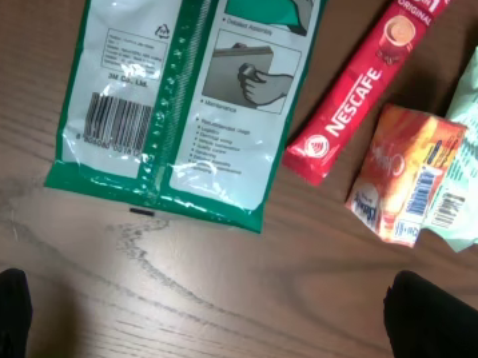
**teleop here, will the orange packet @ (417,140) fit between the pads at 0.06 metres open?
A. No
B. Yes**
B.

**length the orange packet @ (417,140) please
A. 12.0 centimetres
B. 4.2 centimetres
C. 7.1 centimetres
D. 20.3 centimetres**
C.

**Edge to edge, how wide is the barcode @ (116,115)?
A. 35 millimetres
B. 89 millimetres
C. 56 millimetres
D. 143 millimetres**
A.

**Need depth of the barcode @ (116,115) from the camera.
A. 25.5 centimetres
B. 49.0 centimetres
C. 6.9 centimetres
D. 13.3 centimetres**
A.

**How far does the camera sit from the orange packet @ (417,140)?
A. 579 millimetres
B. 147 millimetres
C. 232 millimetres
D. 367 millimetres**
C.

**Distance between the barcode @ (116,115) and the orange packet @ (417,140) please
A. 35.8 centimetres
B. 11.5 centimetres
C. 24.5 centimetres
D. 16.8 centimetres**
D.

